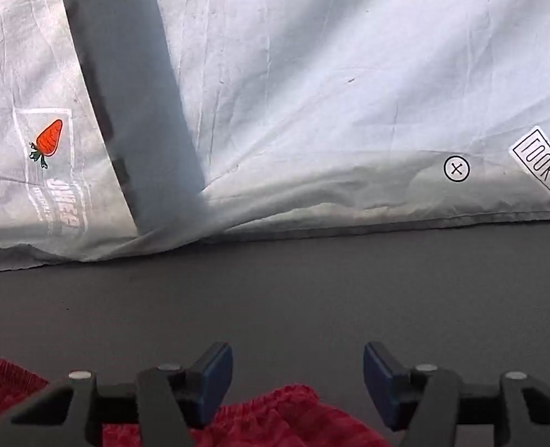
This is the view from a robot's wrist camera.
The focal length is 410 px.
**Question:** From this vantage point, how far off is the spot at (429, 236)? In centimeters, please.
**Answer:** 39.2 centimeters

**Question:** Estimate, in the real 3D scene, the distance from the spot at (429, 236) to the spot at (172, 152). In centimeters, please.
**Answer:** 26.4 centimeters

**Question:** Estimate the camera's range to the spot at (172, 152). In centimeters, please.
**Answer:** 38.1 centimeters

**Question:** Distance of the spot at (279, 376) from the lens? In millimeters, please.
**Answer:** 289 millimeters

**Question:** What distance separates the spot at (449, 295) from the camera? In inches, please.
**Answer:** 12.7 inches

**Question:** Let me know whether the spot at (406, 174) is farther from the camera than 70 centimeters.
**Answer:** no

